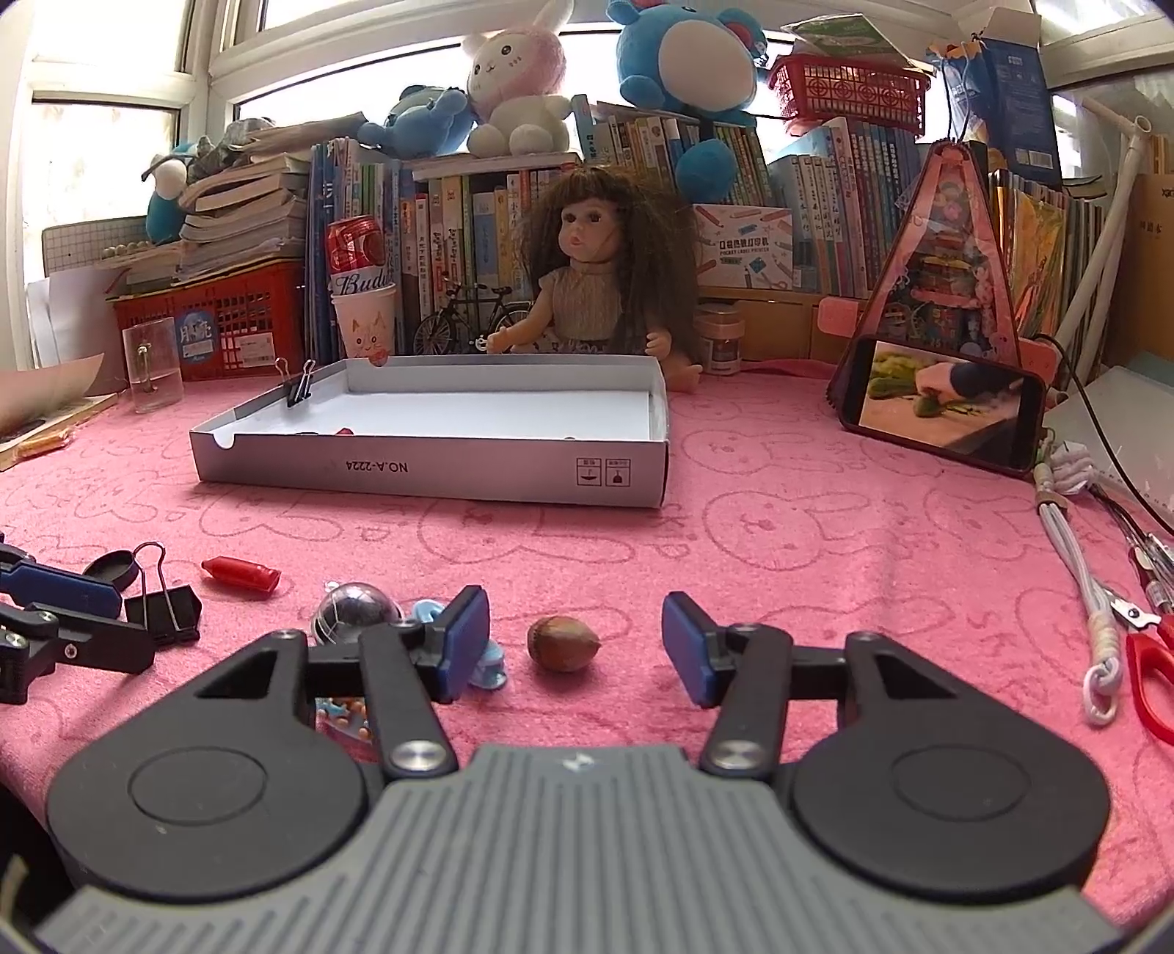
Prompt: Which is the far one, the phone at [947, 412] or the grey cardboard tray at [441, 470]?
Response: The more distant is the phone.

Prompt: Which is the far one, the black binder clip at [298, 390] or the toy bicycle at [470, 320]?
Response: The more distant is the toy bicycle.

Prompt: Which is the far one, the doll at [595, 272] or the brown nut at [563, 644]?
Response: The more distant is the doll.

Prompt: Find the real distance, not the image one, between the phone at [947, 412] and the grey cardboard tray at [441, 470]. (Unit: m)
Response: Approximately 0.359 m.

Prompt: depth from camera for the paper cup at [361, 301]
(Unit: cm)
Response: Roughly 55.9 cm.

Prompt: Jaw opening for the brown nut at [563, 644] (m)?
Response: Roughly 0.023 m.

